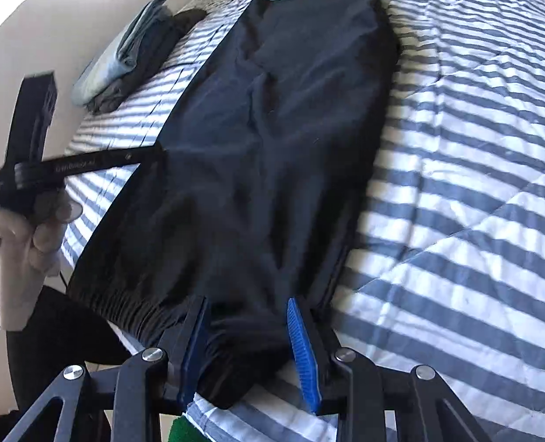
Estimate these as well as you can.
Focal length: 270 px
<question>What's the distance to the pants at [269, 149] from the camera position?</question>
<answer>16.4 cm</answer>
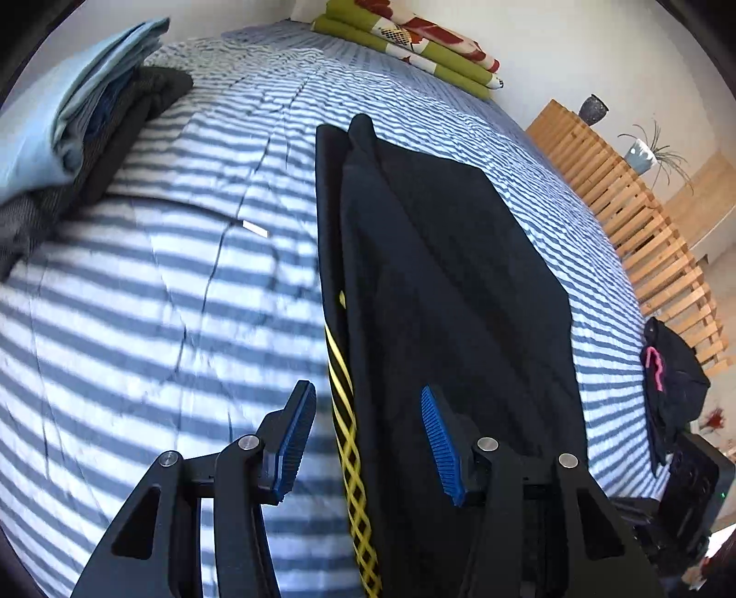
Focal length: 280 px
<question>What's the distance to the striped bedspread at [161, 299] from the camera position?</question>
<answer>12.9 cm</answer>
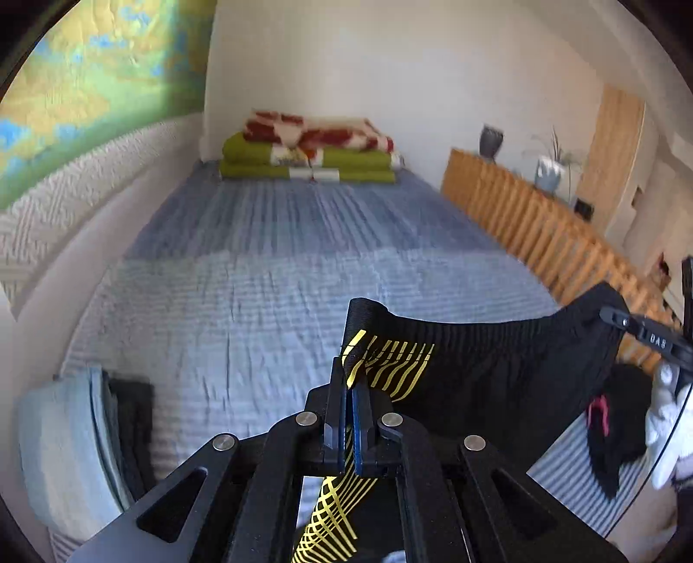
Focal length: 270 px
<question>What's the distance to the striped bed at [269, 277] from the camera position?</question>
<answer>59.6 cm</answer>
